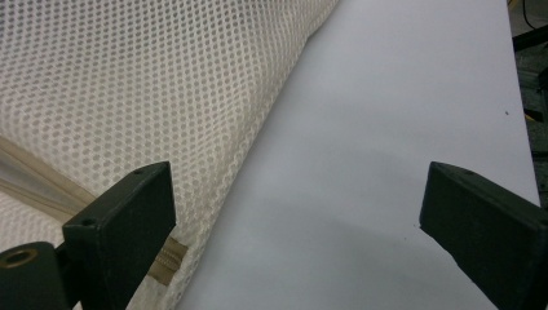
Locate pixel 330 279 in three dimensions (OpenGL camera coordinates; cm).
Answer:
(2.3, -5.1, -11.5)

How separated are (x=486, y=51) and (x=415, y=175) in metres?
0.123

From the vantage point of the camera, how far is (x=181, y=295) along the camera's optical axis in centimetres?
9.5

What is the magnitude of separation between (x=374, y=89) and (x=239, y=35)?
0.087 m

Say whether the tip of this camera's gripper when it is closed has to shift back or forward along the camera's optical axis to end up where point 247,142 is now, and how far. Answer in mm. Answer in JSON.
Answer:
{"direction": "forward", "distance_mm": 21}

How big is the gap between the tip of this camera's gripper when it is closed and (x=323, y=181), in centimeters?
3.3

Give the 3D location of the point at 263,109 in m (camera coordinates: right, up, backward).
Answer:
(-0.006, 0.025, -0.151)

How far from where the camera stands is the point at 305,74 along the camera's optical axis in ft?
0.592

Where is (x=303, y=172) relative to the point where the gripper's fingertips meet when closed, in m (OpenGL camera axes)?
(0.006, -0.002, -0.031)

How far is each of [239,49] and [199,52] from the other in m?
0.022

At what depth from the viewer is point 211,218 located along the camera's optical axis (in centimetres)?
10.3

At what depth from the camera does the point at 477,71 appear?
18.1 centimetres

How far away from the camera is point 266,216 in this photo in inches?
5.15

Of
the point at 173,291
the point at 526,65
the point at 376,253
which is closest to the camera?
the point at 173,291

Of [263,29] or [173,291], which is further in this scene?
[263,29]

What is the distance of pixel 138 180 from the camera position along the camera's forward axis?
3.05 inches

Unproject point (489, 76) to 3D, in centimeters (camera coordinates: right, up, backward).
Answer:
(13.9, 5.0, -17.9)

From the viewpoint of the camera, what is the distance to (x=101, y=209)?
63 mm

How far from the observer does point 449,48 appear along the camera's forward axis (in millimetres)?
194

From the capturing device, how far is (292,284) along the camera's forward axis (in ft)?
0.375

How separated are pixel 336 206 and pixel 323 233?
0.58 inches

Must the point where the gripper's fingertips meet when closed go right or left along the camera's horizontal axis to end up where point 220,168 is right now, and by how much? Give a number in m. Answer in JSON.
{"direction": "left", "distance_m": 0.031}

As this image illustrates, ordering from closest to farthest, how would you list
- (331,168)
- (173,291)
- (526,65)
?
(173,291), (331,168), (526,65)

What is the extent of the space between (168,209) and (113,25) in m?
0.126

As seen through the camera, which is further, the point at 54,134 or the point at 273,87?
the point at 273,87

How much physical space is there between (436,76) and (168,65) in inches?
6.46

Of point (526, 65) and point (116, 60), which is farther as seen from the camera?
point (526, 65)
